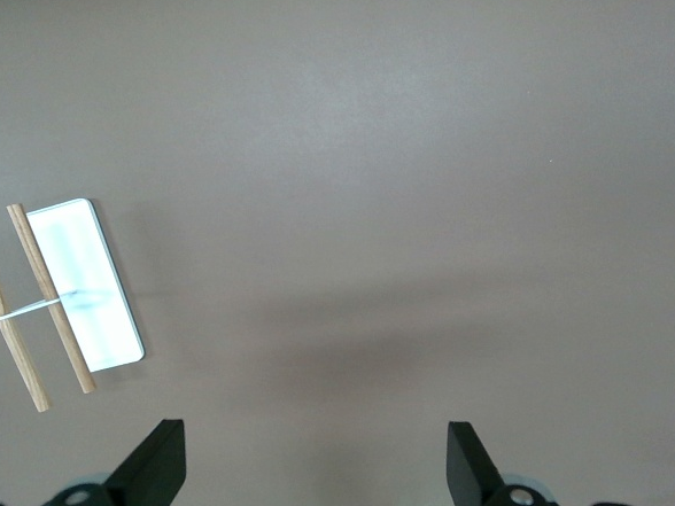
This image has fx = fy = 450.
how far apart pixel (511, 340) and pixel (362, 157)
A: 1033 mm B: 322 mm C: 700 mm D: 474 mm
B: 322 mm
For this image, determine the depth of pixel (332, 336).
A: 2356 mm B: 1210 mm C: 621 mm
C: 621 mm
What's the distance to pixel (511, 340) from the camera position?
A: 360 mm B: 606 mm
B: 606 mm
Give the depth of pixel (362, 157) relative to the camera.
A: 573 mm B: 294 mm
A: 573 mm
